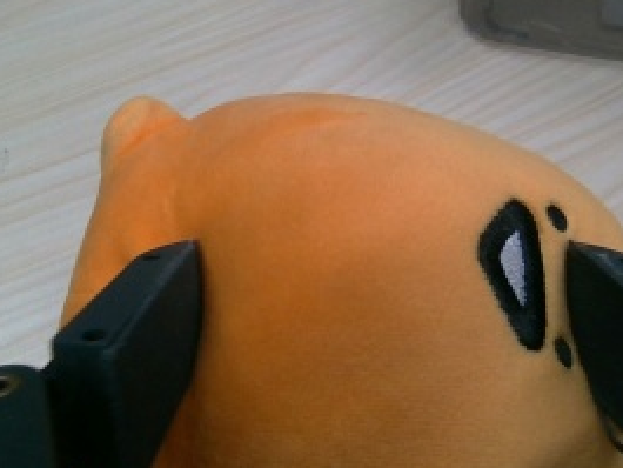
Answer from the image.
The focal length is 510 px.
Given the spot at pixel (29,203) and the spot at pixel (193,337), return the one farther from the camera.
Measured from the camera, the farther of the spot at pixel (29,203) and the spot at pixel (193,337) is the spot at pixel (29,203).
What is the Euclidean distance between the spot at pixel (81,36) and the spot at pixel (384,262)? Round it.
From the spot at pixel (81,36) to the spot at pixel (384,262) it is 11 in.
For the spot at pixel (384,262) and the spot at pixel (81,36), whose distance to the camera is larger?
Between the spot at pixel (384,262) and the spot at pixel (81,36), the more distant from the lens is the spot at pixel (81,36).
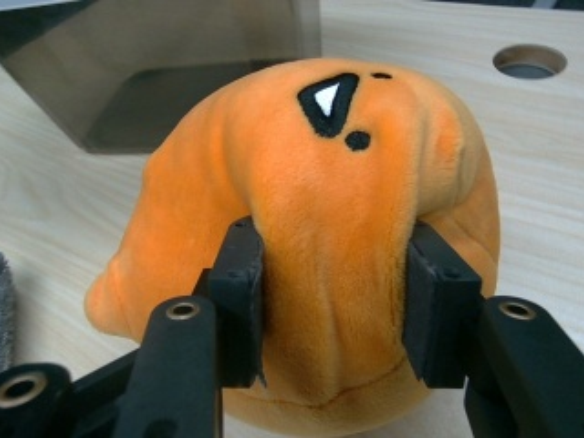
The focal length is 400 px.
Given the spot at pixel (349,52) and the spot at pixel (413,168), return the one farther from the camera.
Measured from the camera, the farther of the spot at pixel (349,52) and the spot at pixel (413,168) is the spot at pixel (349,52).
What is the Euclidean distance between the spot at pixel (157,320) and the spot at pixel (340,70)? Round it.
From the spot at pixel (157,320) to the spot at pixel (340,70) it is 3 in.
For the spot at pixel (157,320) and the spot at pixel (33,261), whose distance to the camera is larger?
Between the spot at pixel (157,320) and the spot at pixel (33,261), the more distant from the lens is the spot at pixel (33,261).
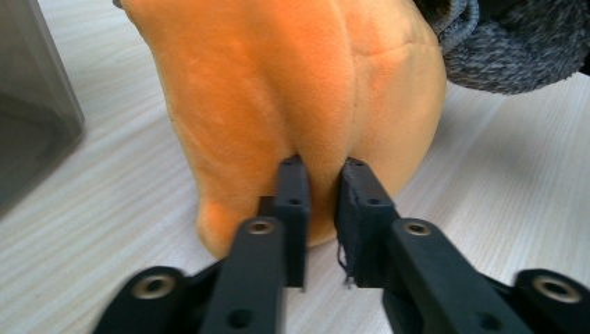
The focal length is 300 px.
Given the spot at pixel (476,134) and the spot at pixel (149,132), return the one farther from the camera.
Measured from the camera, the farther of the spot at pixel (476,134) and the spot at pixel (149,132) is the spot at pixel (476,134).
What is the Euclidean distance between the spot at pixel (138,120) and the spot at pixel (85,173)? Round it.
From the spot at pixel (138,120) to the spot at pixel (85,173) it is 2 in.
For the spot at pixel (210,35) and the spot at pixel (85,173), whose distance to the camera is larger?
Between the spot at pixel (210,35) and the spot at pixel (85,173), the more distant from the lens is the spot at pixel (85,173).
